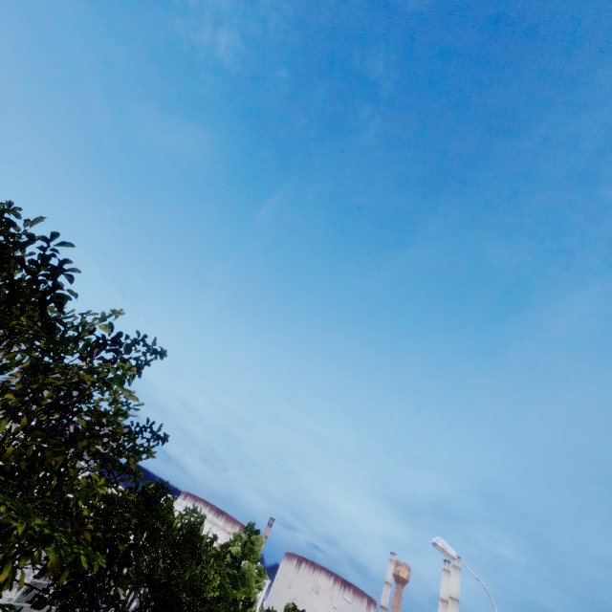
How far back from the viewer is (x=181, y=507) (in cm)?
5444

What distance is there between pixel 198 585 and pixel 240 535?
18.1 m

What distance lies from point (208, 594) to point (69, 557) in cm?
1305

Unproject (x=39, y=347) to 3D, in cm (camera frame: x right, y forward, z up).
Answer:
(-254, 291, -40)

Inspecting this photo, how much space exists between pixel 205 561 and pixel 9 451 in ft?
36.7

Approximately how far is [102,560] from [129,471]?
11.8 feet

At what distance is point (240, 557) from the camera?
25625 millimetres

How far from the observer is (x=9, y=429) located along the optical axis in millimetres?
3275

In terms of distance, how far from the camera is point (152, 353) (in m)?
6.61

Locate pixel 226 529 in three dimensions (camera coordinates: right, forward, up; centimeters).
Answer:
(-1358, 5203, -3797)

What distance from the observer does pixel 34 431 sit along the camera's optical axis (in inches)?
125

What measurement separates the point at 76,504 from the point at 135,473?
11.2 ft

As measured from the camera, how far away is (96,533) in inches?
159

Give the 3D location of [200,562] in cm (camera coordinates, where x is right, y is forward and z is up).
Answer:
(-391, 1134, -951)

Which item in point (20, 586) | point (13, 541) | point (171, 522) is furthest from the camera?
point (171, 522)

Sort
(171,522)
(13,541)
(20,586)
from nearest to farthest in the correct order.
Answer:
1. (13,541)
2. (20,586)
3. (171,522)

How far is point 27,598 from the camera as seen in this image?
19.7 metres

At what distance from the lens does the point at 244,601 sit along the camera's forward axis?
1267 inches

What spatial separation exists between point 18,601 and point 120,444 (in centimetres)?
1795

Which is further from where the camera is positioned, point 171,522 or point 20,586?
point 171,522

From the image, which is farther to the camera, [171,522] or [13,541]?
[171,522]

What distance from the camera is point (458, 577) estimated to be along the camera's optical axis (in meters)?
73.9
